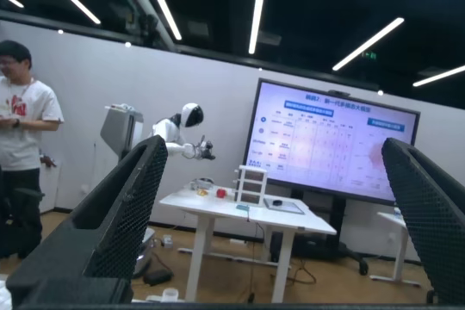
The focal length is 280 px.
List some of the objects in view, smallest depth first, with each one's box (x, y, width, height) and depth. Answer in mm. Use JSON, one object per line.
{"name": "white humanoid robot", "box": [151, 103, 64, 57], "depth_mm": 2290}
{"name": "large display screen", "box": [245, 79, 174, 125], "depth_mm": 3191}

